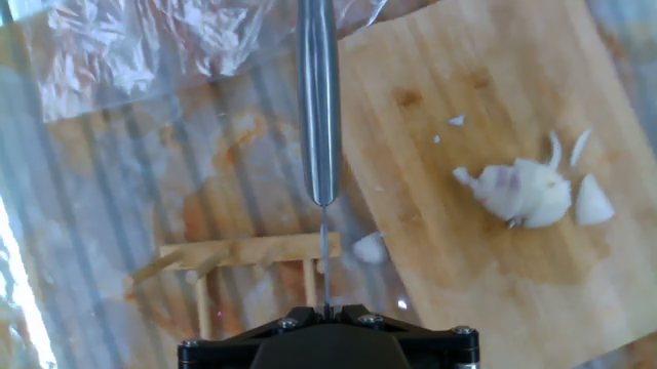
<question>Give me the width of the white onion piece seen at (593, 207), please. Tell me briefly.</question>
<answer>That'd be about 0.029 meters.</answer>
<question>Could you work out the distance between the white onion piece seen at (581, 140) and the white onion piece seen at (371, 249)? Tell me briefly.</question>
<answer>About 0.198 meters apart.</answer>
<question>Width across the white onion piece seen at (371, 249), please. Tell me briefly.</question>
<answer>Maybe 0.025 meters.</answer>
